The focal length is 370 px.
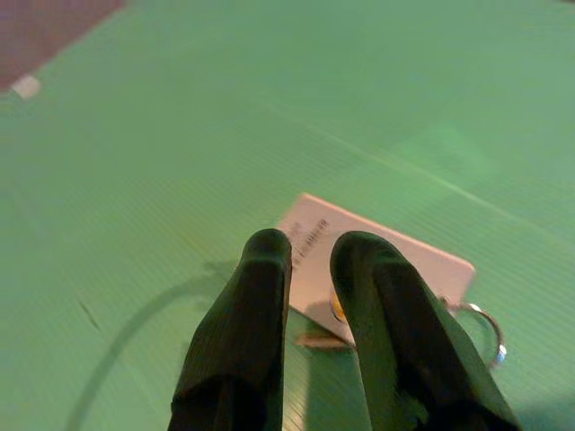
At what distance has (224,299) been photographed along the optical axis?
0.232 feet

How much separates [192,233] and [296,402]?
0.089 m

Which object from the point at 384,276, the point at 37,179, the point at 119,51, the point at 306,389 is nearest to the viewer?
the point at 384,276

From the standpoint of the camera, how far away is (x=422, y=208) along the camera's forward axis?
0.154m

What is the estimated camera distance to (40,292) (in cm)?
17.7

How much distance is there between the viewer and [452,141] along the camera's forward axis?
6.65 inches

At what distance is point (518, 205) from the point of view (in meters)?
0.146

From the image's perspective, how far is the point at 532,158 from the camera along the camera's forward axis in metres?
0.156

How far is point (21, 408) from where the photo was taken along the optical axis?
0.147 m

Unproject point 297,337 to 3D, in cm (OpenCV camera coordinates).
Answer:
(0.2, 4.5, 13.5)

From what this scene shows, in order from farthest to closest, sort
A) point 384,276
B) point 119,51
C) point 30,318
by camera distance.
1. point 119,51
2. point 30,318
3. point 384,276

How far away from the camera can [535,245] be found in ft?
0.449

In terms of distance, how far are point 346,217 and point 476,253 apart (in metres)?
0.052

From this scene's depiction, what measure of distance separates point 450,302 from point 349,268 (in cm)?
5.8

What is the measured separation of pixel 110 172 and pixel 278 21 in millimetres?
151

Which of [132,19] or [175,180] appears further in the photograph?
[132,19]

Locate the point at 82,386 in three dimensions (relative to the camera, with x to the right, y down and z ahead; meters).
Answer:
(-0.084, 0.069, 0.146)

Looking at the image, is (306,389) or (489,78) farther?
(489,78)

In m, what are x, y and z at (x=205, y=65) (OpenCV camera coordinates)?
(-0.058, -0.100, 0.245)

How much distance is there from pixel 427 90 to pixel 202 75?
0.141 meters

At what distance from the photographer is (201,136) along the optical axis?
20.9cm

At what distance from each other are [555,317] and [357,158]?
0.099 metres

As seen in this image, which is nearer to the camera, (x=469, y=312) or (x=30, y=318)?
(x=469, y=312)
